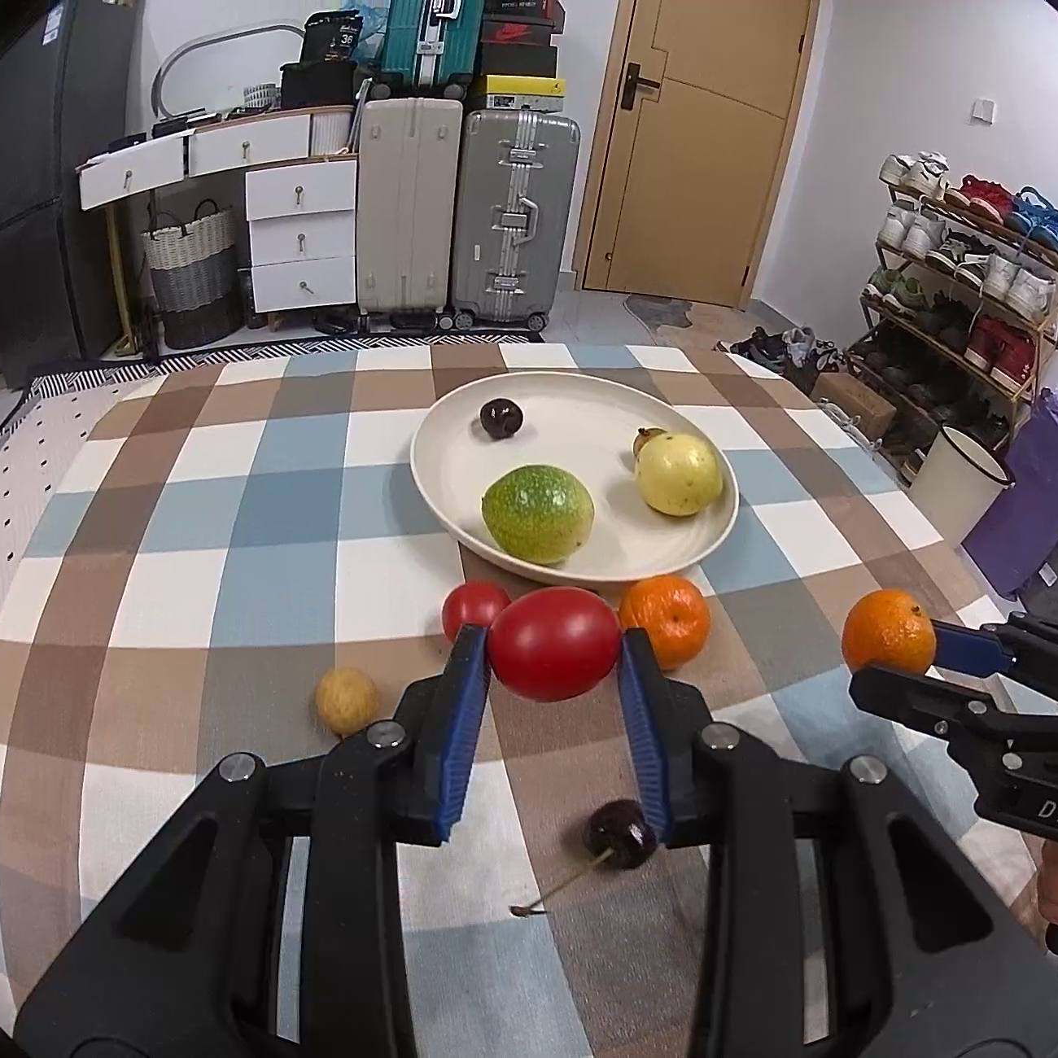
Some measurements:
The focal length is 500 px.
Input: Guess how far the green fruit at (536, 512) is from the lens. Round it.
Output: 23 cm.
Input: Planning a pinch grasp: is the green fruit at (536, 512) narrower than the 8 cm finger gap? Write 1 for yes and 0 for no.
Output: 1
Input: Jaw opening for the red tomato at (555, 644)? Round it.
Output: 3 cm.
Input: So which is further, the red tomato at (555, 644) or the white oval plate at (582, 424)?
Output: The white oval plate.
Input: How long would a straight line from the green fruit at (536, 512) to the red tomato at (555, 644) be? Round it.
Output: 12 cm.
